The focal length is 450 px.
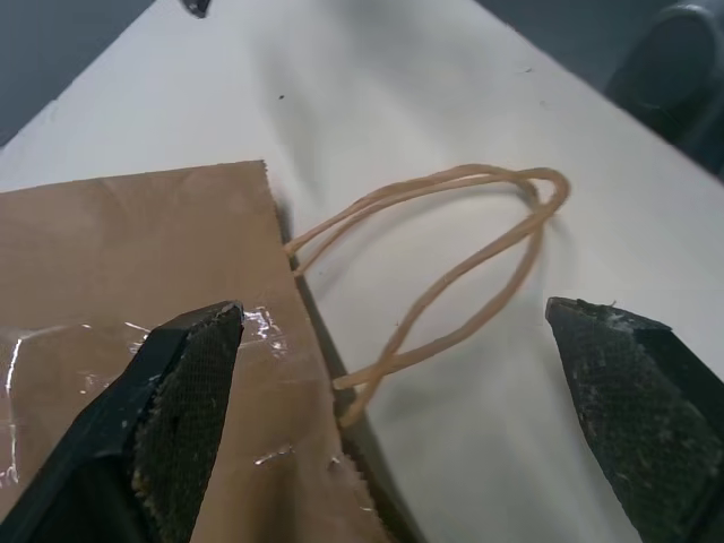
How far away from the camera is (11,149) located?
0.540 meters

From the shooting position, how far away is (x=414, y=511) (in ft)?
0.379

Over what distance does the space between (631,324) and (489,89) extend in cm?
12.5

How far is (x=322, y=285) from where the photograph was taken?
0.554ft

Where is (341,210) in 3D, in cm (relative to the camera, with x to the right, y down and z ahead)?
(-0.9, -2.5, 18.3)

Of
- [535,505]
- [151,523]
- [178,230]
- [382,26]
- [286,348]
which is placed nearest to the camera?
[151,523]

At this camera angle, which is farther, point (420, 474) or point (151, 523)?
point (420, 474)

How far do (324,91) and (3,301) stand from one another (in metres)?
0.169

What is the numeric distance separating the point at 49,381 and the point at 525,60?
0.195 m

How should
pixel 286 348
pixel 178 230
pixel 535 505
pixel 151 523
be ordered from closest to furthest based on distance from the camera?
pixel 151 523 < pixel 535 505 < pixel 286 348 < pixel 178 230

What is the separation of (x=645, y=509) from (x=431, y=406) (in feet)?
0.204

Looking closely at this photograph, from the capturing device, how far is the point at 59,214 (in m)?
0.162

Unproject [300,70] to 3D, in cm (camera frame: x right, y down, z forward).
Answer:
(-3.6, -11.8, 25.8)

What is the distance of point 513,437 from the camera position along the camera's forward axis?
0.113 meters

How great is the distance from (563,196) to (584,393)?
0.068 metres

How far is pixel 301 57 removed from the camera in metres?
0.266

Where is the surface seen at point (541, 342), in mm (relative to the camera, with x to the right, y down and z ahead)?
(48, 18, 119)

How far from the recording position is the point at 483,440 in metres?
0.116

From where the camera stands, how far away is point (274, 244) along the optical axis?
16.0cm

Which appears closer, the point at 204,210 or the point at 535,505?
the point at 535,505

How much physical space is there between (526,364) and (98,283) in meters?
0.140

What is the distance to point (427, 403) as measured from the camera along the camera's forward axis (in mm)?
127

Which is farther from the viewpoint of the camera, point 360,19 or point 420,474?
point 360,19
